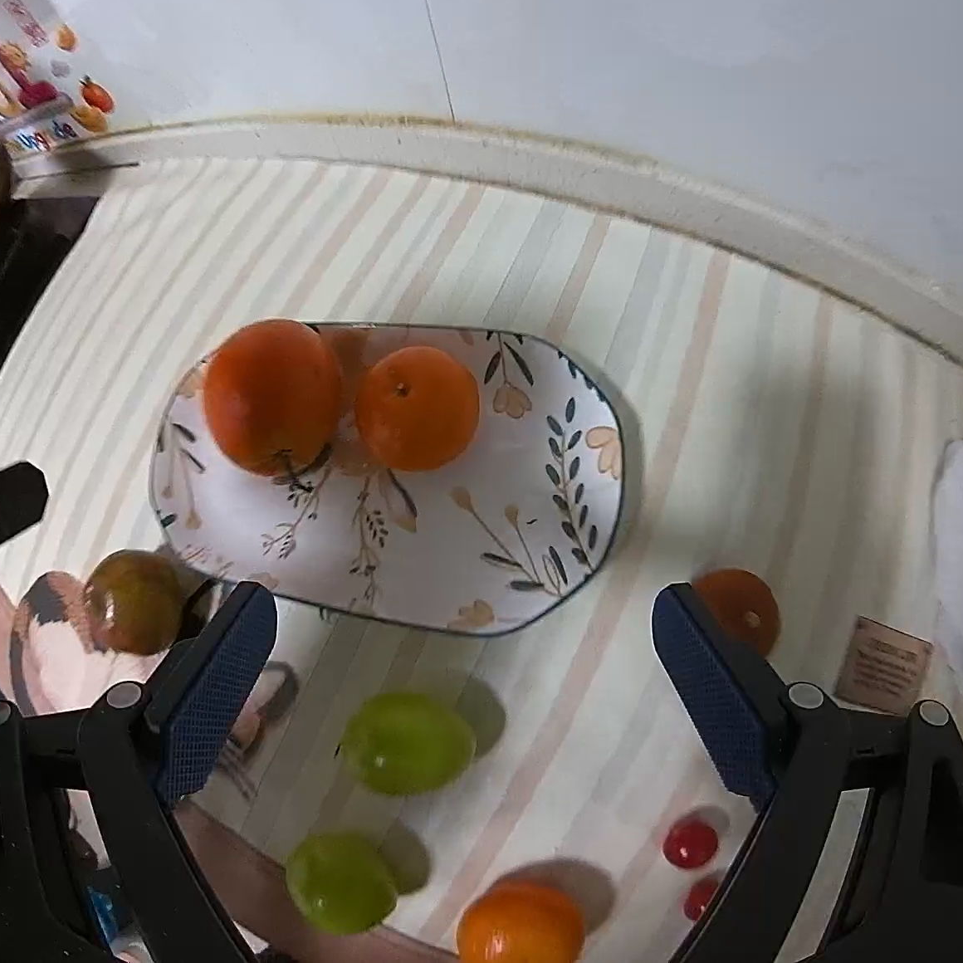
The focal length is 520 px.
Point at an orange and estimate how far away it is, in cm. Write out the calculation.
Pixel: (417, 403)
Edges: (416, 345), (416, 471)
Size in pixels = 471 − 345 = 126 px
Real size ≈ 6.0 cm
Depth = focal length × real size / size in pixels = 520 × 6.0 / 126 = 24.8 cm
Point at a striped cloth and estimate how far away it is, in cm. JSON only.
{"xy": [790, 425], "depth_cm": 25.5}
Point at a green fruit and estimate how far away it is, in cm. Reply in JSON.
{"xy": [403, 743], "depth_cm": 19.5}
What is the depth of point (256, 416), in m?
0.227
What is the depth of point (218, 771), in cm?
24.0
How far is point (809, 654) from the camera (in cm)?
21.4
